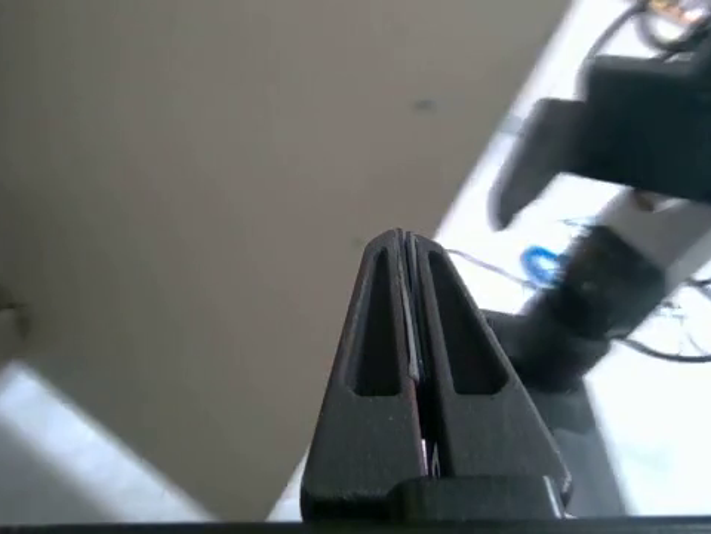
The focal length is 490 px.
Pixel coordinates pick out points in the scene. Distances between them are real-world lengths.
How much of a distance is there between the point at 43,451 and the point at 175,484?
0.191 meters

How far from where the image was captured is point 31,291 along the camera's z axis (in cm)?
57.4

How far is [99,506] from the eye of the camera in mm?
669

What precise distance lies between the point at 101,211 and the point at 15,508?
1.429ft

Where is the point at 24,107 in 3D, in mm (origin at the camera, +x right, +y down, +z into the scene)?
(-291, -140, 428)

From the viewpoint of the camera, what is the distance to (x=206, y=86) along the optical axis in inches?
16.26

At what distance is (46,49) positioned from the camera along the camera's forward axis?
39.7cm

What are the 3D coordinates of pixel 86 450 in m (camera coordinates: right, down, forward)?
(-0.399, 0.272, 0.717)

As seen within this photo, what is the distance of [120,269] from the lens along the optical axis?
551 millimetres

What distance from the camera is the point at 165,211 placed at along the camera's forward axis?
49.9cm

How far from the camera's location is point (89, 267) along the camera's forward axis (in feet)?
1.804

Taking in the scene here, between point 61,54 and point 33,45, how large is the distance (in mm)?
21

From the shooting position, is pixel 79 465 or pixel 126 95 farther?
pixel 79 465

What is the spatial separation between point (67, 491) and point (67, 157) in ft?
1.576

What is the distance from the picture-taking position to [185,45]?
0.393 m

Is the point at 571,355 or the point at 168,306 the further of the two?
the point at 168,306

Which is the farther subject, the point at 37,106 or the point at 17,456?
the point at 17,456

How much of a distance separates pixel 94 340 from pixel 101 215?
210 millimetres

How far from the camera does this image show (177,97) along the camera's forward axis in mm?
421

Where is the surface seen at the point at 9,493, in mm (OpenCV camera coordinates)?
(-459, 300, 641)

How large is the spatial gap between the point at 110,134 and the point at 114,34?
0.294 ft
